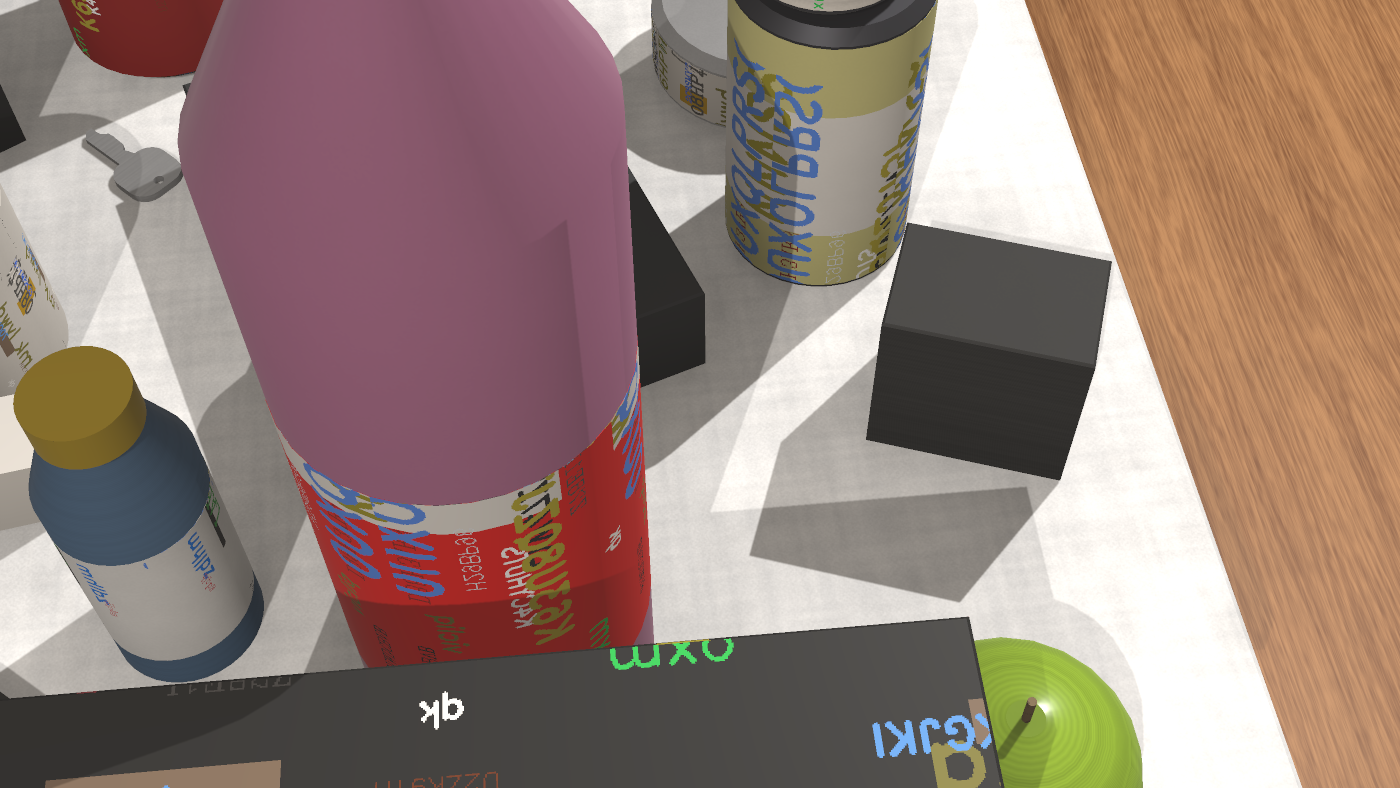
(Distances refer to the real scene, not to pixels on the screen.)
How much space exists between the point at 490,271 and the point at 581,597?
0.14 metres

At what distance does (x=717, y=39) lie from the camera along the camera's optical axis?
63.3 centimetres

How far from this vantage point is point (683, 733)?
0.34 m

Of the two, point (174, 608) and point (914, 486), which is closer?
point (174, 608)

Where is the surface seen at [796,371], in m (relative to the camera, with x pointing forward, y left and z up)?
(0.588, -0.033, 0.008)

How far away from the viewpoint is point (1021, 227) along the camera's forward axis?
626mm

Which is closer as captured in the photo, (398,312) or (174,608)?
(398,312)

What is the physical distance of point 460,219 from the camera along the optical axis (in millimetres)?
310

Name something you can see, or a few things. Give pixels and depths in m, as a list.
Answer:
- box (987, 350): 0.516 m

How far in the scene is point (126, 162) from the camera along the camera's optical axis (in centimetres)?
64.2

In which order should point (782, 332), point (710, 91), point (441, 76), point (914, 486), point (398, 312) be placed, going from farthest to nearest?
point (710, 91) > point (782, 332) > point (914, 486) > point (398, 312) > point (441, 76)

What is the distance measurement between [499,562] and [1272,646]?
1082 mm

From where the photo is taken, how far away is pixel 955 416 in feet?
1.80

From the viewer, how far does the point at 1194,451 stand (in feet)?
4.77

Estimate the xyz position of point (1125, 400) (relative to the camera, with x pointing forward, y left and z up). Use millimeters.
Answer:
(581, -145, -2)

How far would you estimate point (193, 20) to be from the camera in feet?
2.13

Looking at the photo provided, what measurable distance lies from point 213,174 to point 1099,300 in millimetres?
297
